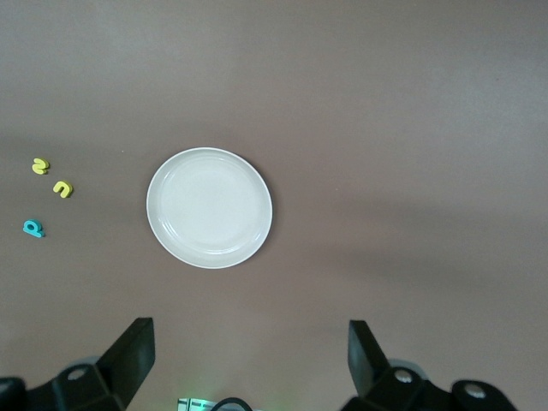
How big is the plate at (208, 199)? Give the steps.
Actual size ≈ 20.0 cm
Opposite edges: (146, 208), (271, 208)
Apparent size = 271 - 146 = 125 px
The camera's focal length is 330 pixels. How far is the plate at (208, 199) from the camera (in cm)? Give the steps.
Depth = focal length · actual size / apparent size = 330 · 20.0 / 125 = 52.8 cm
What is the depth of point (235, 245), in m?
0.55
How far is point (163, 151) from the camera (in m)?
0.52
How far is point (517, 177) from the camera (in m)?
0.51
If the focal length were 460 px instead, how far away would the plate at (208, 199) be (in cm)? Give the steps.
Depth = focal length · actual size / apparent size = 460 · 20.0 / 125 = 73.6 cm
